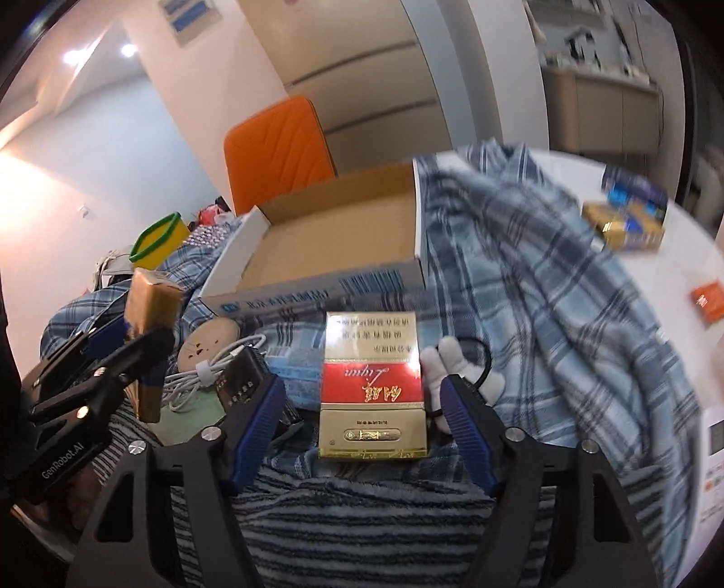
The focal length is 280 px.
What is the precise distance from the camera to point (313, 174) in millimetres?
608

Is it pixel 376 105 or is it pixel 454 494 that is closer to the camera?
pixel 454 494

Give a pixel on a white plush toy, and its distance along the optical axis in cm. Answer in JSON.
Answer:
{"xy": [451, 353], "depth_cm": 15.1}

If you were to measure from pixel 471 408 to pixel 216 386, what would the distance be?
175 millimetres

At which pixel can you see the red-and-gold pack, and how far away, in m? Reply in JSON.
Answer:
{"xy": [373, 384], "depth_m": 0.147}

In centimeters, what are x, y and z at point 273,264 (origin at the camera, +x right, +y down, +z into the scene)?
(-11.0, -5.1, 33.0)

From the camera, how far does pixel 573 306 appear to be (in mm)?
146

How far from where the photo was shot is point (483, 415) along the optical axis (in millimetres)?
79

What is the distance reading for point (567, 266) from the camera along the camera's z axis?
6.22 inches

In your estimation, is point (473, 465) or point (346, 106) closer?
point (473, 465)

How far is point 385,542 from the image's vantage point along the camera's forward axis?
8.3cm

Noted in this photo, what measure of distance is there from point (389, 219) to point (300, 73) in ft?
2.91

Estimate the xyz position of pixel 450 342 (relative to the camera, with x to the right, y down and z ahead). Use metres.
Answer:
(0.050, 0.021, 0.152)

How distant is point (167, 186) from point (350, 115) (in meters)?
2.69

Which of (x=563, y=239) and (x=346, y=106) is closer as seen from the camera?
(x=563, y=239)

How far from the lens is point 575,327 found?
137 millimetres

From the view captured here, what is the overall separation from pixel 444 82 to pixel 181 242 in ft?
4.80

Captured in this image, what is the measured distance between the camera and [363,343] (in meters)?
0.16

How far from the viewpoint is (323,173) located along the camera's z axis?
594 mm
